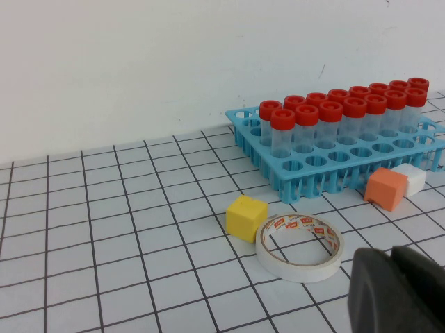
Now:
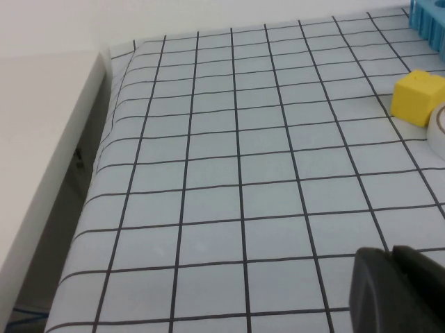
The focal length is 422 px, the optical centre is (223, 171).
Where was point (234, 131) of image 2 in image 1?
[92, 266]
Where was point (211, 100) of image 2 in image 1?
[66, 234]
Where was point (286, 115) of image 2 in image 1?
[141, 242]
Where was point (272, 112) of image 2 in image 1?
[127, 240]
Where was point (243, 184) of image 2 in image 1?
[104, 325]
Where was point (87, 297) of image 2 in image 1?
out of view
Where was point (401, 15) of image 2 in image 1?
[229, 133]
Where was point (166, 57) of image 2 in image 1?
[15, 188]
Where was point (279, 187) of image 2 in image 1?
[139, 323]
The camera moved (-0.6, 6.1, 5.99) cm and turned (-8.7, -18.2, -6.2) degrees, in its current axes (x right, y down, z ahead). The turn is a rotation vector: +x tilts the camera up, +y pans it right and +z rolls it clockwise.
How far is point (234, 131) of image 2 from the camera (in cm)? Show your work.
Match in image 1: (92, 266)
Lens distortion: small
Without the rotation = (92, 266) rotated by (8.7, 18.2, 6.2) degrees = (226, 191)
Disparity in y = 191 - 131 = 60 px
Pixels from centre = 191 - 171 = 20 px
Depth = (focal length * move down - pixels from centre * move ahead) / disparity = (422 * 6.1 - 20 * 5.99) / 60 = (2574.2 - 119.8) / 60 = 2454.4 / 60 = 40.9 cm
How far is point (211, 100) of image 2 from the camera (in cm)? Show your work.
Match in image 1: (66, 234)
Lens distortion: small
Without the rotation = (66, 234) rotated by (8.7, 18.2, 6.2) degrees = (205, 158)
Disparity in y = 158 - 100 = 58 px
Pixels from centre = 158 - 171 = -13 px
Depth = (focal length * move down - pixels from centre * move ahead) / disparity = (422 * 6.1 - (-13) * 5.99) / 58 = (2574.2 - (-77.87)) / 58 = 2652.07 / 58 = 45.7 cm
